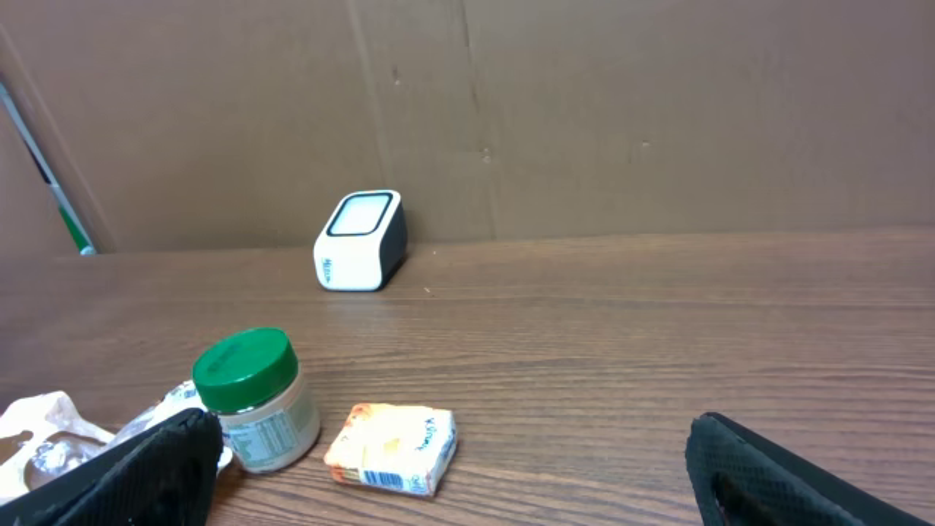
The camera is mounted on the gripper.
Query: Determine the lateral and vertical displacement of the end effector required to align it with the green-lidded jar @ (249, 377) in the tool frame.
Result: left 13.9 cm; down 12.4 cm
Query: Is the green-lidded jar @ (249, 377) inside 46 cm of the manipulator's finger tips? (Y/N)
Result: Y
